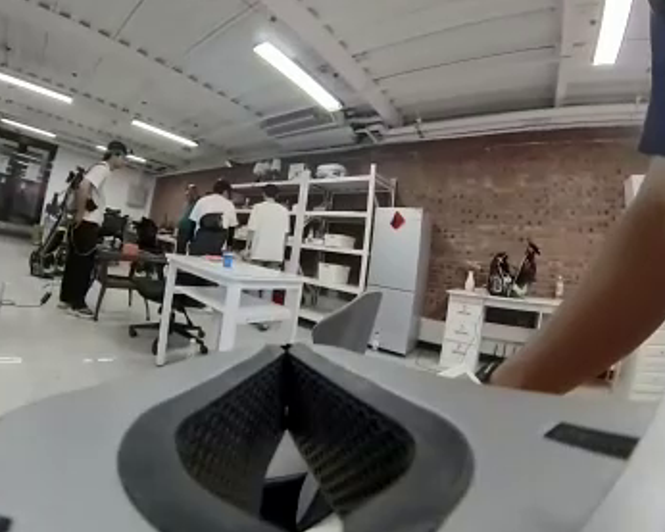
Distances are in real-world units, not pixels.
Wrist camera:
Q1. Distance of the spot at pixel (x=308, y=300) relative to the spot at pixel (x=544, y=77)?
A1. Best guess: 398.4 cm.

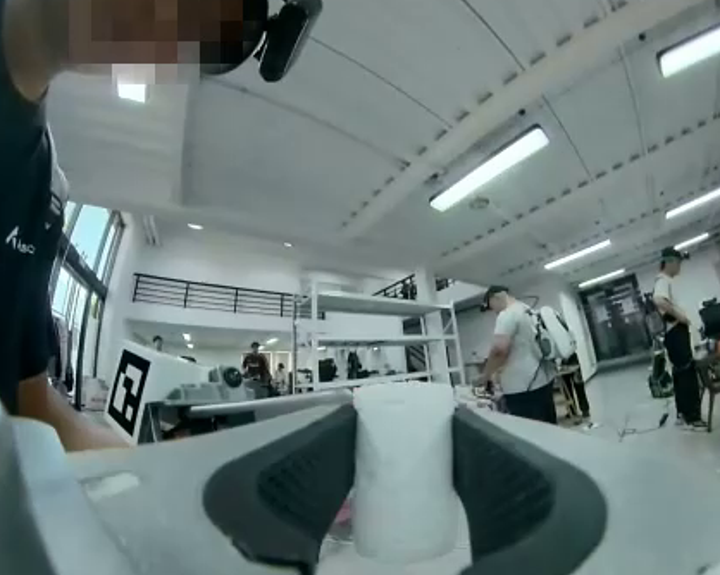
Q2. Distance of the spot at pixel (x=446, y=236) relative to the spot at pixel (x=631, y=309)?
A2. Best guess: 574.0 cm.

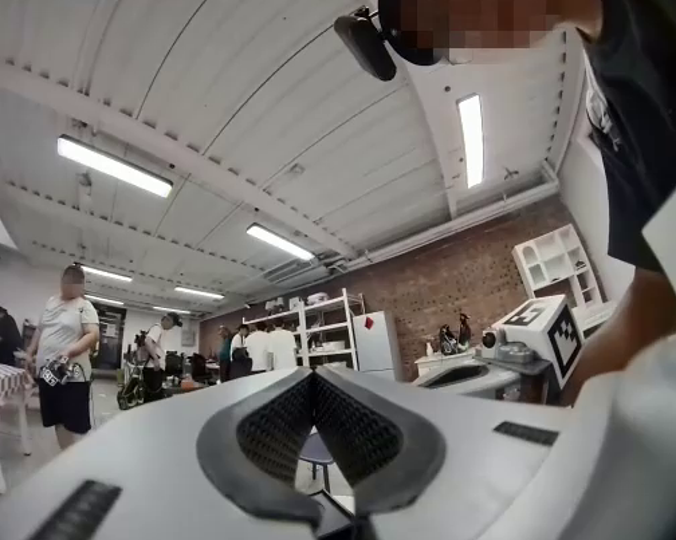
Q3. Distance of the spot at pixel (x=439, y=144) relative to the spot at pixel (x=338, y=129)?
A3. Best guess: 107.8 cm.

